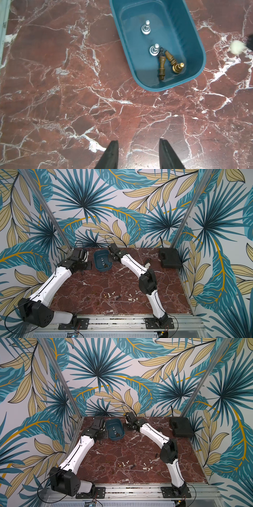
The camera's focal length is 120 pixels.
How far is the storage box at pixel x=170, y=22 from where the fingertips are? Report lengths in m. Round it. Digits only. 0.32
